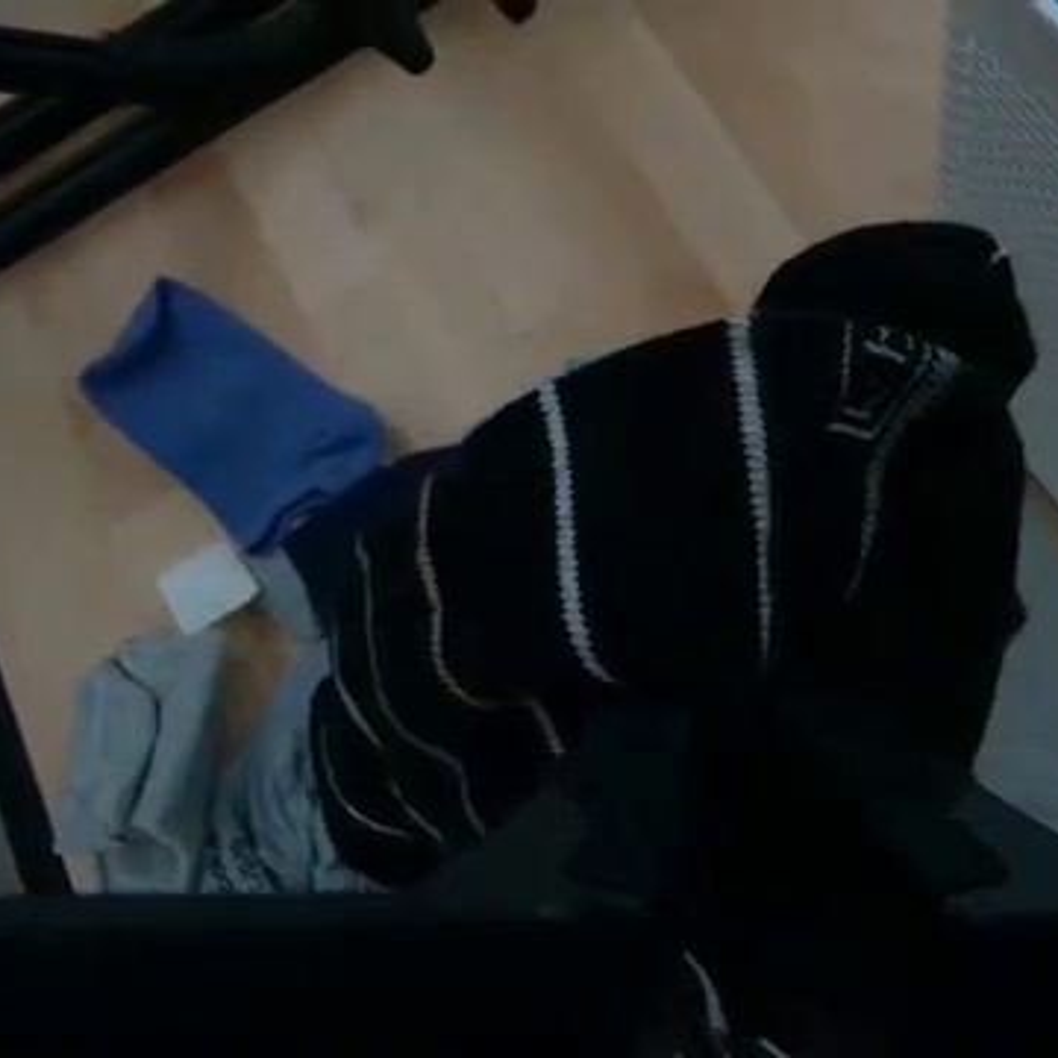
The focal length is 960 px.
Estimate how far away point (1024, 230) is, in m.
0.271
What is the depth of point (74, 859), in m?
0.407
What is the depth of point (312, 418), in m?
0.432
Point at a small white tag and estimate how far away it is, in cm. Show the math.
Position in the image: (204, 586)
Edges: (172, 607), (244, 566)
Apparent size = √((244 − 172)² + (607 − 566)²) = 83 px
Real size ≈ 3.7 cm
Distance from the camera = focal length × real size / apparent size = 960 × 3.7 / 83 = 42.8 cm
